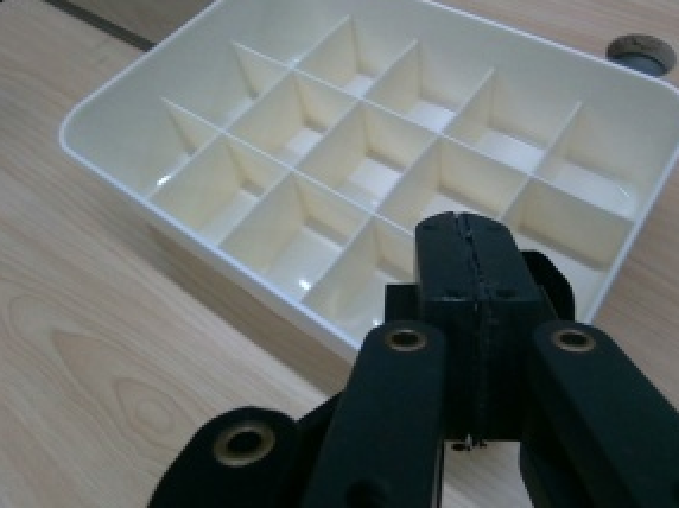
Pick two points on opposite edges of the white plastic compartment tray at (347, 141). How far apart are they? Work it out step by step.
True size ≈ 30.9 cm
Edge pixels: (111, 81), (620, 260)
Size in the image = √((620 - 111)² + (260 - 81)²) = 540 px
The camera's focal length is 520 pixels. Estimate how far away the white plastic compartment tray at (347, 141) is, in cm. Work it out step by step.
Depth = focal length × true size / size in the image = 520 × 30.9 / 540 = 29.8 cm
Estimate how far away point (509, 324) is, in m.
0.081
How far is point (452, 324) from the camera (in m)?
0.082
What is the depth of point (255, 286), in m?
0.245
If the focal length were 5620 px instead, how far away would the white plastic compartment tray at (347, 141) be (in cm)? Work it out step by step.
Depth = focal length × true size / size in the image = 5620 × 30.9 / 540 = 321.6 cm
